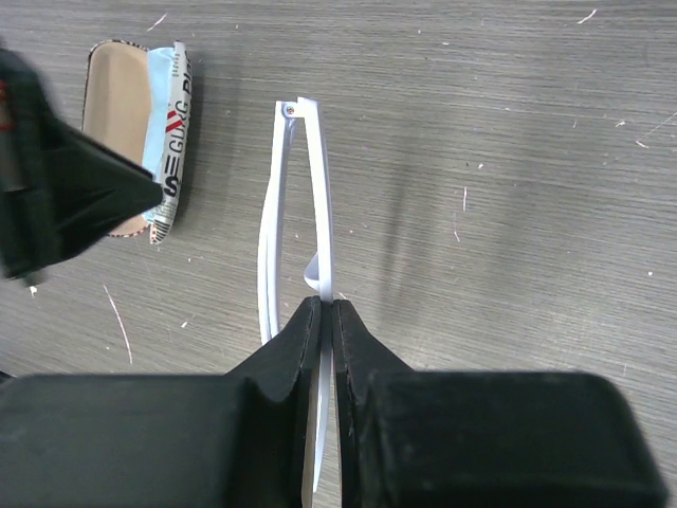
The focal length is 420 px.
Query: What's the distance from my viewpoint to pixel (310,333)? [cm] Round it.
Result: about 11 centimetres
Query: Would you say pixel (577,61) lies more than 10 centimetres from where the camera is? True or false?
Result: true
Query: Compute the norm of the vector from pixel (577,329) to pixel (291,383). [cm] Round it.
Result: about 26 centimetres
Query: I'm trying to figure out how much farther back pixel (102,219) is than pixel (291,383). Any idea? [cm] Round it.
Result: about 16 centimetres
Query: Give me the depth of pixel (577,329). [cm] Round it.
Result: about 27 centimetres
